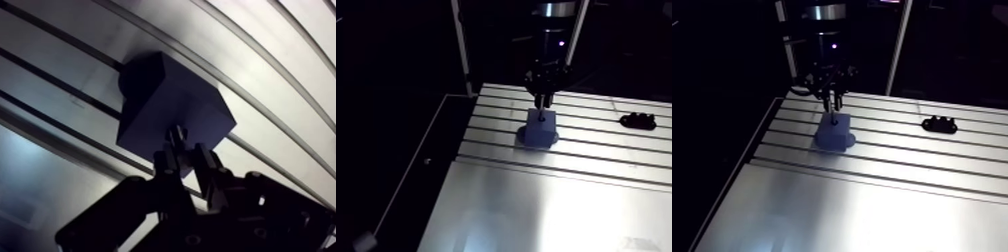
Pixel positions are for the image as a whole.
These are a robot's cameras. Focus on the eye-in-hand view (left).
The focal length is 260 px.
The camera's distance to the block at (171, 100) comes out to 198mm.
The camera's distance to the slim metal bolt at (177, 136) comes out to 198mm.
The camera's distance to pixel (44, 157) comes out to 292mm.
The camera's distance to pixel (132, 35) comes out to 235mm.
